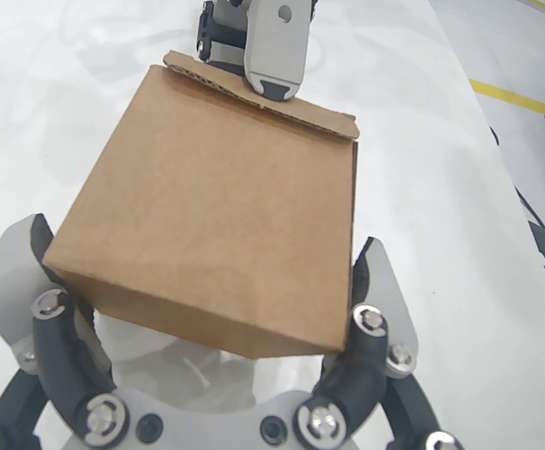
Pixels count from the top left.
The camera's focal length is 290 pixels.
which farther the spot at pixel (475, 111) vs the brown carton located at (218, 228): the spot at pixel (475, 111)
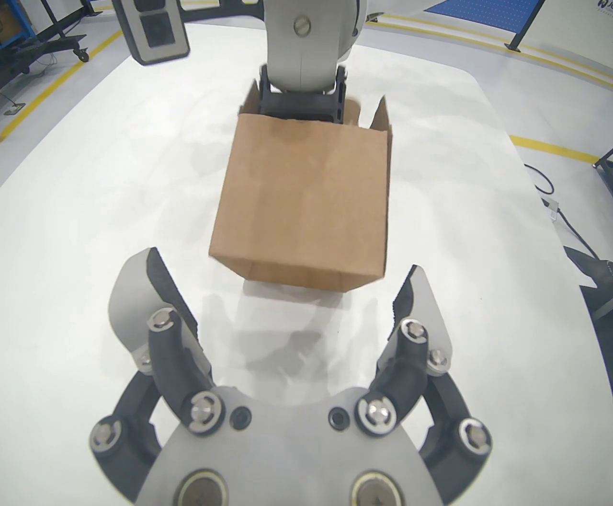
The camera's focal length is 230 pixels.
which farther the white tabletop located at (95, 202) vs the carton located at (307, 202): the white tabletop
